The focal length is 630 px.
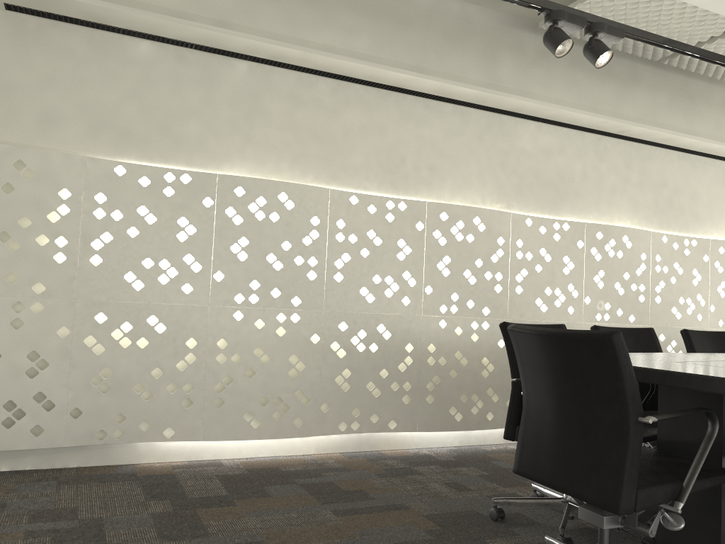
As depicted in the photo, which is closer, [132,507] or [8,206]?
[132,507]

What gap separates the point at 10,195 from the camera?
8.90ft

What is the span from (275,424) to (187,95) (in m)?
1.70

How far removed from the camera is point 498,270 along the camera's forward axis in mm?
3783

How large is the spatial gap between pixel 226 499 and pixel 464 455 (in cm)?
146

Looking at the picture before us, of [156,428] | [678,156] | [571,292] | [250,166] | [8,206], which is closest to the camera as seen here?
[8,206]

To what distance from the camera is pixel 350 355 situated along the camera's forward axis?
3355 mm

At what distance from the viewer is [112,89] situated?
2.96 metres

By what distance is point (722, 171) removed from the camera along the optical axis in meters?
4.74

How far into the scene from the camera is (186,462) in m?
3.02

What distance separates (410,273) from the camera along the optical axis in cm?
353

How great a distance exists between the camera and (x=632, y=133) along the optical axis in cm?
415

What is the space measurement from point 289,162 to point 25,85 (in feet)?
4.12

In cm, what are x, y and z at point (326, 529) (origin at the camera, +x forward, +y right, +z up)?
(221, -13, -90)

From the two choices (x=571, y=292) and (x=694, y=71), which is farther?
(x=694, y=71)

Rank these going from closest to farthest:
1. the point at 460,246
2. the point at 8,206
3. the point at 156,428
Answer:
1. the point at 8,206
2. the point at 156,428
3. the point at 460,246

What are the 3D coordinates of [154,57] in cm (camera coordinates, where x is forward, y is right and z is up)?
(305, -101, 104)

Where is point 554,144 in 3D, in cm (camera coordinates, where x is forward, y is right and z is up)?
(407, 125, 83)

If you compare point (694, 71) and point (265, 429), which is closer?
point (265, 429)

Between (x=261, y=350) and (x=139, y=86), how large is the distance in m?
1.42

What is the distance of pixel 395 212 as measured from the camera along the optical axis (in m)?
3.52

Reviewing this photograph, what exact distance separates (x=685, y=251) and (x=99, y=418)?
4.00m

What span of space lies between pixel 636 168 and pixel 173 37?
3.16 m
